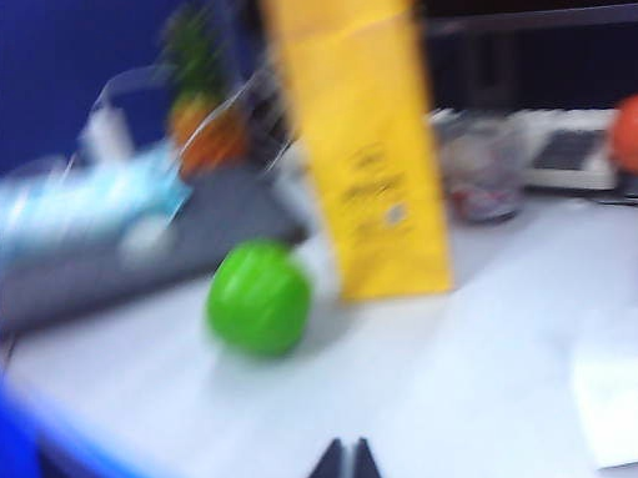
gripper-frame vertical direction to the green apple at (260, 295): down
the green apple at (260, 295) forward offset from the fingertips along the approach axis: 245 mm
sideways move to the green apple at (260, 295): 94 mm left
